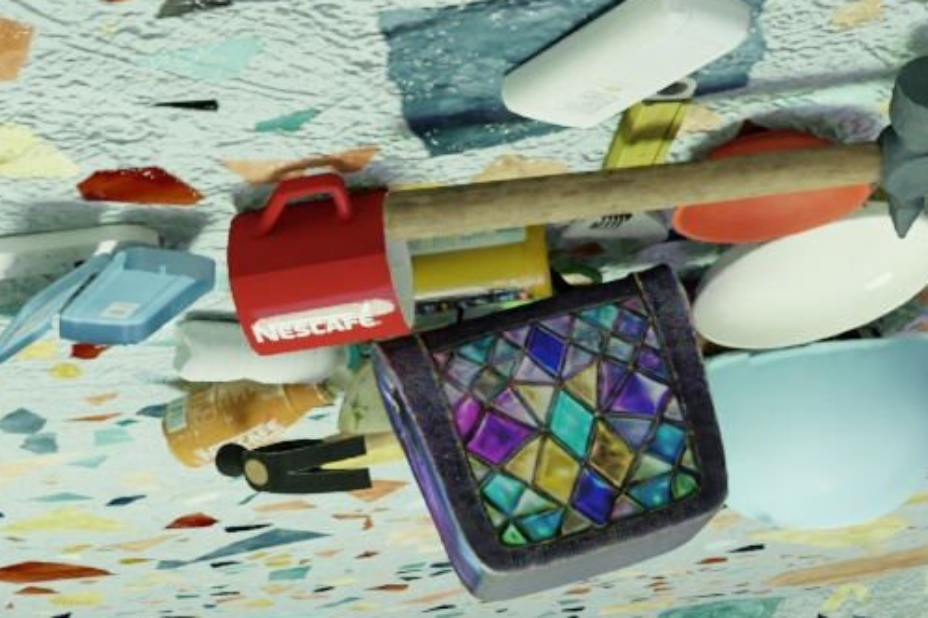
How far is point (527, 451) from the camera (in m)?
1.078
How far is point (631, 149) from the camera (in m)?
1.019
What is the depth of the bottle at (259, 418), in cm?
135.4
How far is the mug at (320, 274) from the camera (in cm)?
102.8
